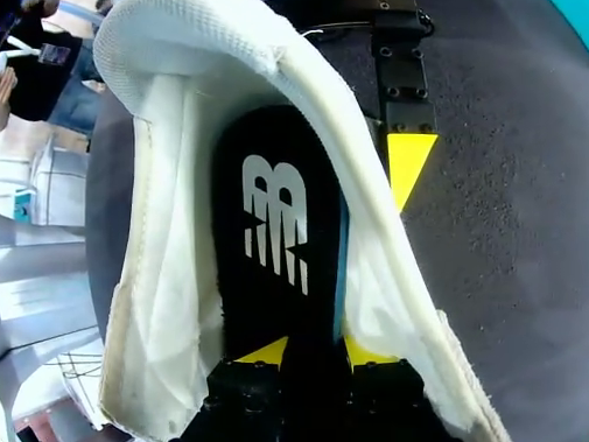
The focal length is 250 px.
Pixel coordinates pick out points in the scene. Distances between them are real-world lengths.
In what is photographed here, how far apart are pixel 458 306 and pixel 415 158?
0.08 meters

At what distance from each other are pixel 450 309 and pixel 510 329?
4.5cm

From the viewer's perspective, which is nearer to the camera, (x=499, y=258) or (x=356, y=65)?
(x=499, y=258)

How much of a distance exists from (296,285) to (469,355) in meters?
0.11

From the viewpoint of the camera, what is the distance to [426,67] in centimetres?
11.6

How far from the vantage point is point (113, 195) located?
226 mm

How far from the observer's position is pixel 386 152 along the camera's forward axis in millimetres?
88

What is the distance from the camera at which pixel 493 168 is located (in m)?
0.10

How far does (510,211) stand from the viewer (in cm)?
9.6

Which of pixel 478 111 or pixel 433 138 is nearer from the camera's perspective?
pixel 433 138

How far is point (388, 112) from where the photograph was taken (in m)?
0.08

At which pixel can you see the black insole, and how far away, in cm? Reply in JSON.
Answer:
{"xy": [278, 219], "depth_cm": 10.3}

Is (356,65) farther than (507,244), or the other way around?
(356,65)

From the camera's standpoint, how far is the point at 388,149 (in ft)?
0.28

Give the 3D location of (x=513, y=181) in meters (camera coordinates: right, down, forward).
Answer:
(0.120, -0.027, 0.095)

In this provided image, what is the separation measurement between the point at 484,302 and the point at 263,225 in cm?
12.3

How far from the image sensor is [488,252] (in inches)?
3.93

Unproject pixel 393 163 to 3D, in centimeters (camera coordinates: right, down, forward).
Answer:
(3.7, -2.3, 8.7)
